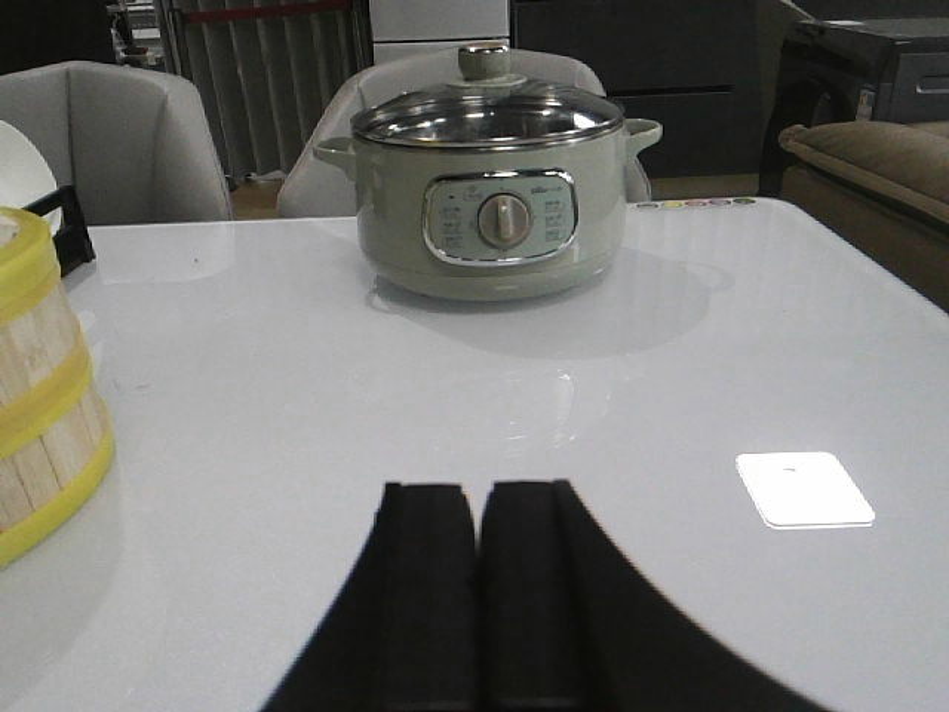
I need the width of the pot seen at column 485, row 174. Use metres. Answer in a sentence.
Measured across, the pot seen at column 485, row 174 comes to 0.252 m.
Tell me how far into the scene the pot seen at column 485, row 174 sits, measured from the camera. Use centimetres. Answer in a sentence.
Measured from the camera, the pot seen at column 485, row 174 is 54.5 cm away.
